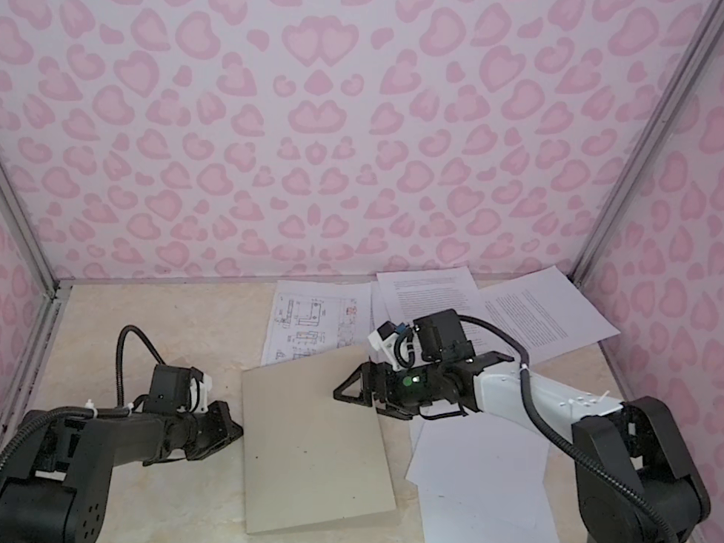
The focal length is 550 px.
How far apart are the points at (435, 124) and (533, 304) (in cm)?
45.5
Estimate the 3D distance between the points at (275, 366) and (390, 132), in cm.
48.6
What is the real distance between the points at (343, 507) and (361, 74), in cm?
71.9
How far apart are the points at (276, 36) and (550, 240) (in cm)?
71.5
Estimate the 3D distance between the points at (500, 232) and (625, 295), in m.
0.27
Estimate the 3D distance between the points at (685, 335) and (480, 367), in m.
0.51
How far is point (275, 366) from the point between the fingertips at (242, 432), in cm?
16.0
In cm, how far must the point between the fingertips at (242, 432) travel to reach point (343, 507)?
21.8
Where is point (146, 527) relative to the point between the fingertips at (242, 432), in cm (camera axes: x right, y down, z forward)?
-14.8, 13.5, -9.6
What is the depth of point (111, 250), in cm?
121.3
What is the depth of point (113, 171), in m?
1.06
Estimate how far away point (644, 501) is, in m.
0.50
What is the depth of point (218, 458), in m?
0.94
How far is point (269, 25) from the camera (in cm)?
86.9
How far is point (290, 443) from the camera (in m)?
0.97
